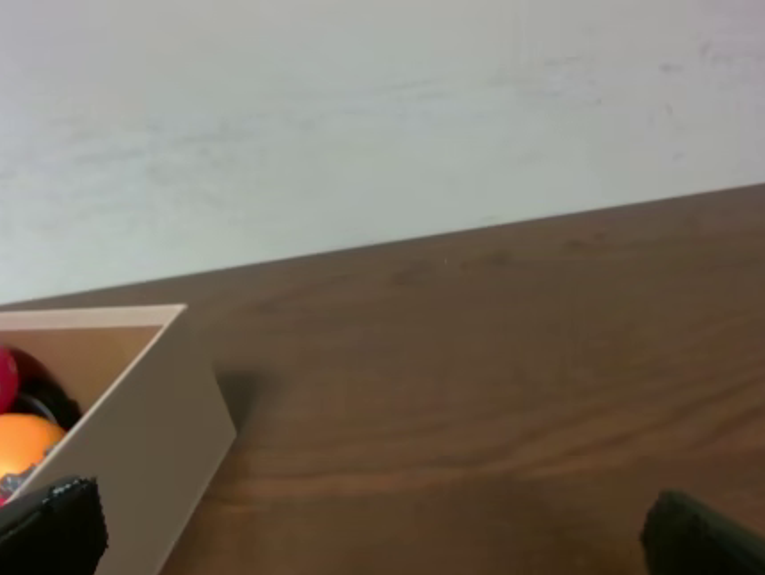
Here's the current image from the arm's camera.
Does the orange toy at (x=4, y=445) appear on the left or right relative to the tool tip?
Confirmed: left.
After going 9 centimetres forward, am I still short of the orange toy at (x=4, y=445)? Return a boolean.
true
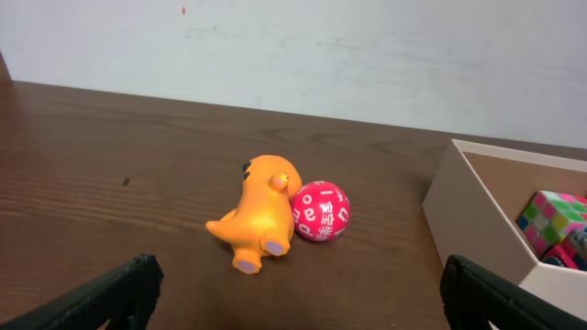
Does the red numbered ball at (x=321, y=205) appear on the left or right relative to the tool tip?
Confirmed: right.
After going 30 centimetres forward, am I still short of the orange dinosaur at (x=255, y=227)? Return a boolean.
false
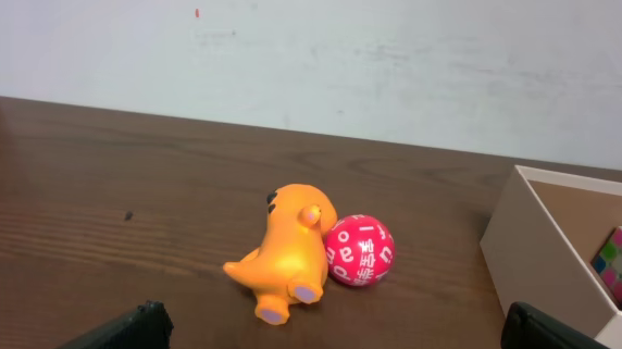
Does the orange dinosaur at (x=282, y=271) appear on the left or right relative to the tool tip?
Confirmed: left.
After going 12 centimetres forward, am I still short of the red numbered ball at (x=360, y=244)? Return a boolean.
true
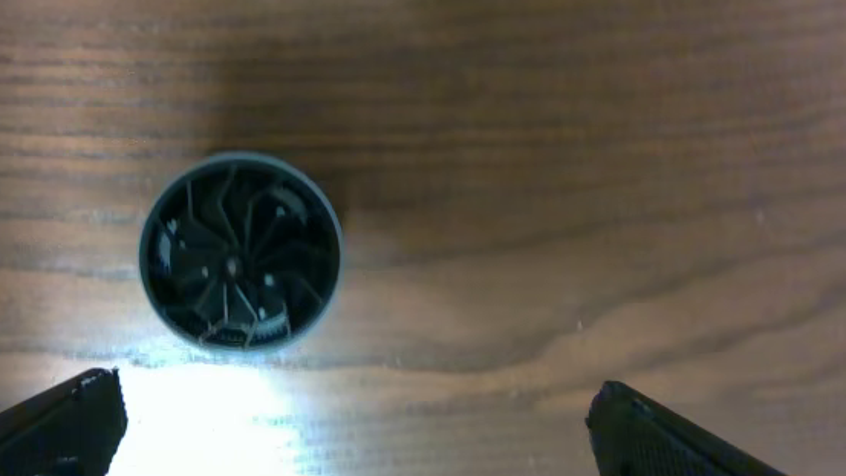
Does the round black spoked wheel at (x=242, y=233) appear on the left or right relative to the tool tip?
Confirmed: left.
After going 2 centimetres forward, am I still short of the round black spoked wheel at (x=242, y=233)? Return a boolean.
true
